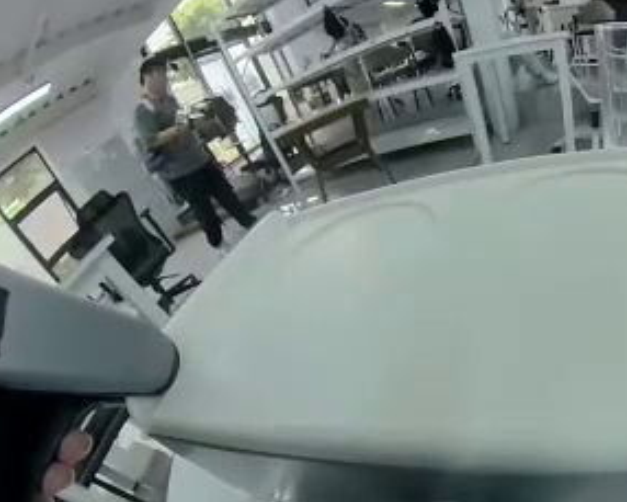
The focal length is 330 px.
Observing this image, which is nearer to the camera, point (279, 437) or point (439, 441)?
point (439, 441)

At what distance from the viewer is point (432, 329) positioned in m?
0.079

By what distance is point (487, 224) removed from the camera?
10.7cm

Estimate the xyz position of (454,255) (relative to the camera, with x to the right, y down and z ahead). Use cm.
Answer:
(4.4, 0.0, 10.1)

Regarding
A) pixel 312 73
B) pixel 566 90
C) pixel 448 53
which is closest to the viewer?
pixel 566 90

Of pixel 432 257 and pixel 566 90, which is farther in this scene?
pixel 566 90

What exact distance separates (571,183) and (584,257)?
0.051m

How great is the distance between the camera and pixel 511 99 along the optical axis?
2.393 meters

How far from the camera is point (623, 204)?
0.081 metres

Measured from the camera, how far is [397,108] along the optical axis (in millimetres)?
3510

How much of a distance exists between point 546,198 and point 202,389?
0.462ft

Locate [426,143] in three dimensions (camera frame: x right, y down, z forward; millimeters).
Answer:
(949, -1017, 2998)

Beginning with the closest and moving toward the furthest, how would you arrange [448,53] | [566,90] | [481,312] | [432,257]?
1. [481,312]
2. [432,257]
3. [566,90]
4. [448,53]

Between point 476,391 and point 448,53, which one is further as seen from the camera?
point 448,53

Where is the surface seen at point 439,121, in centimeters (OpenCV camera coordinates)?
(102.7, -121.0, 290.7)

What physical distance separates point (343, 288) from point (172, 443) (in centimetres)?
9.3

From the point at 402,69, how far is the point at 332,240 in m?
3.484

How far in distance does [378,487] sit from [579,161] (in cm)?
14.9

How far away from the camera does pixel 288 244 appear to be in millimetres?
179

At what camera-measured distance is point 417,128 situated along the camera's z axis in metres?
3.023

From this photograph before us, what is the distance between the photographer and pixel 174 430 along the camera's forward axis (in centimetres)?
11.1

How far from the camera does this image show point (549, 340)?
0.186ft

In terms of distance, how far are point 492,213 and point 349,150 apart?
9.115 ft
